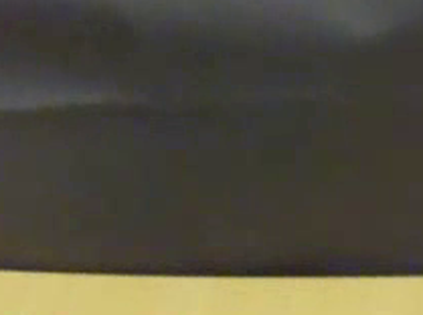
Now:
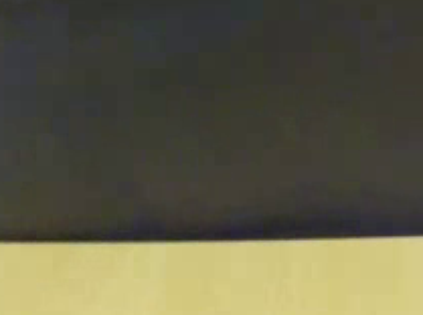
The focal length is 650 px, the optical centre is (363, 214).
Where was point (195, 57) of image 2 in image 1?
[235, 154]
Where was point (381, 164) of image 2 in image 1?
[356, 226]
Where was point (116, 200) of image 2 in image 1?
[176, 247]
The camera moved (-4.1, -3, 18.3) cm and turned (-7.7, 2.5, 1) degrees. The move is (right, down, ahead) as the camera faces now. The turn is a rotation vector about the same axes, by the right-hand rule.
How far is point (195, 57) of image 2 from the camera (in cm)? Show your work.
Same point in image 1: (235, 154)
Lens distortion: too large to triangulate
Estimated depth ≈ 32.8 cm
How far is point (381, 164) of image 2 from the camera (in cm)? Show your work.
Same point in image 1: (356, 226)
Lens distortion: too large to triangulate
Estimated depth ≈ 37.5 cm
